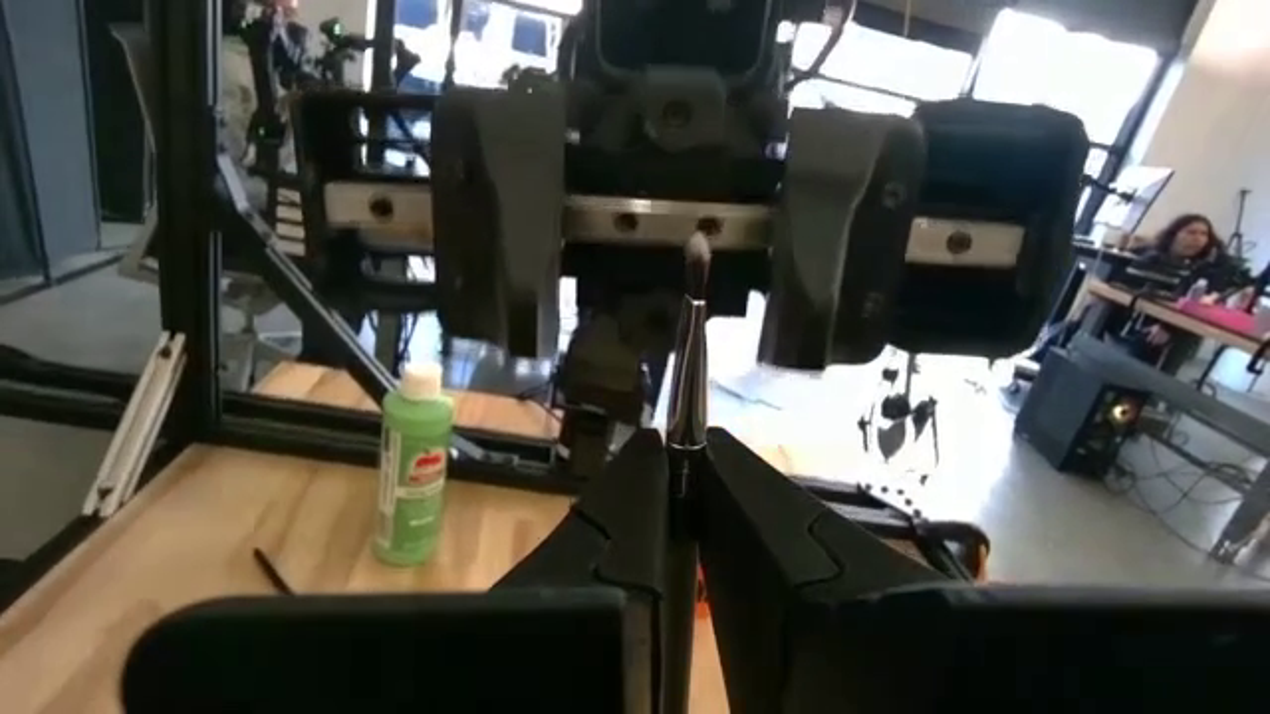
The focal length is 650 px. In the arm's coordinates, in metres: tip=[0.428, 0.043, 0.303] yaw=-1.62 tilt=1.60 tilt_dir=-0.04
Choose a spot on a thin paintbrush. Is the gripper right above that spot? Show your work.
Thin paintbrush: pixel (687, 348)
Spot straight below the gripper: (693, 459)
Offset right in the image ≈ -0.005 m
Offset up in the image ≈ -0.002 m
Image right, in the arm's axes = (cos(yaw), sin(yaw)) = (cos(-1.62), sin(-1.62)) = (-0.049, -0.999)
Image up, in the arm's axes = (-sin(yaw), cos(yaw)) = (0.999, -0.049)
Move = offset right · image right + offset up · image up = -0.005 · (-0.049, -0.999) + (-0.002) · (0.999, -0.049) = (-0.002, 0.005) m
New position = tip + move = (0.428, 0.043) + (-0.002, 0.005) = (0.426, 0.048) m
Length of the move = √((-0.002)² + 0.005²) = 0.005 m
Lined up (within 0.02 m)? 0.005 < 0.02, so yes
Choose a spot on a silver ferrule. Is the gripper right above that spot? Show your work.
Silver ferrule: pixel (683, 441)
Spot straight below the gripper: (693, 459)
Offset right in the image ≈ -0.004 m
Offset up in the image ≈ -0.008 m (as if seen from straight overhead; perspective puts the point's pixel above the landing spot)
Image right, in the arm's axes = (cos(yaw), sin(yaw)) = (cos(-1.62), sin(-1.62)) = (-0.049, -0.999)
Image up, in the arm's axes = (-sin(yaw), cos(yaw)) = (0.999, -0.049)
Move = offset right · image right + offset up · image up = -0.004 · (-0.049, -0.999) + (-0.008) · (0.999, -0.049) = (-0.008, 0.004) m
New position = tip + move = (0.428, 0.043) + (-0.008, 0.004) = (0.420, 0.047) m
Length of the move = √((-0.008)² + 0.004²) = 0.009 m
Lined up (within 0.02 m)? 0.009 < 0.02, so yes
